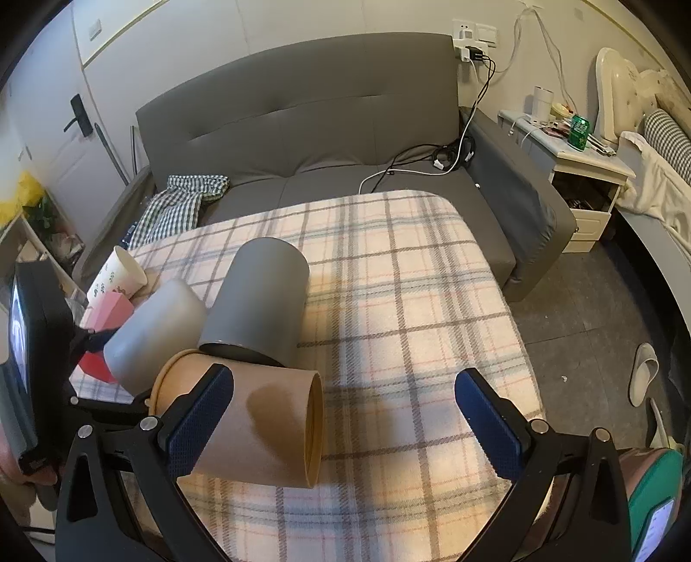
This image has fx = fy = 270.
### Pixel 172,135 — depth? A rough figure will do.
Pixel 172,135 sits about 0.70 meters away.

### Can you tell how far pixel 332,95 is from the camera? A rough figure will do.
Estimated at 0.65 meters.

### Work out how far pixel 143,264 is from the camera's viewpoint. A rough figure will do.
That's 0.33 meters.

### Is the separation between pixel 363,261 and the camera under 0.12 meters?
No.

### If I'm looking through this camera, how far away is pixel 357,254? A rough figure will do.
I'd estimate 0.27 meters.

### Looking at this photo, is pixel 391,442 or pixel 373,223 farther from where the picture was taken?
Pixel 373,223.

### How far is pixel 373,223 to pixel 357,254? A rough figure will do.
I'd say 0.05 meters.

